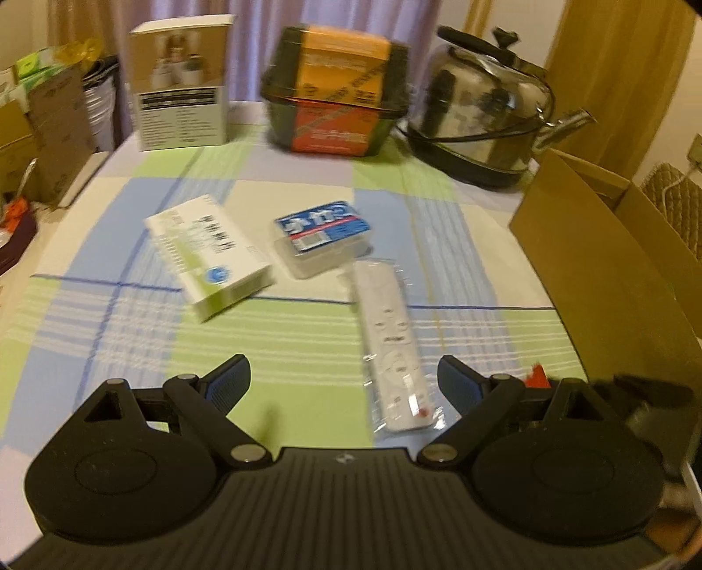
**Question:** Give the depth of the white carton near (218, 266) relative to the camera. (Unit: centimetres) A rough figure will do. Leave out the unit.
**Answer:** 25

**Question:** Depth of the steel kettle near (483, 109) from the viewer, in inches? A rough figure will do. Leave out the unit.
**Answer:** 15

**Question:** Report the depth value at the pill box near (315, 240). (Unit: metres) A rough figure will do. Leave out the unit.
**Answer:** 0.28

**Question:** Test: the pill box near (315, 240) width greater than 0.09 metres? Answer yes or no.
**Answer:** No.

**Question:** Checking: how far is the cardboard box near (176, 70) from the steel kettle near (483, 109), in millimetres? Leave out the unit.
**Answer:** 415

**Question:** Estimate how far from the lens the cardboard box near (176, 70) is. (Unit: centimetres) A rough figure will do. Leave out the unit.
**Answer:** 31

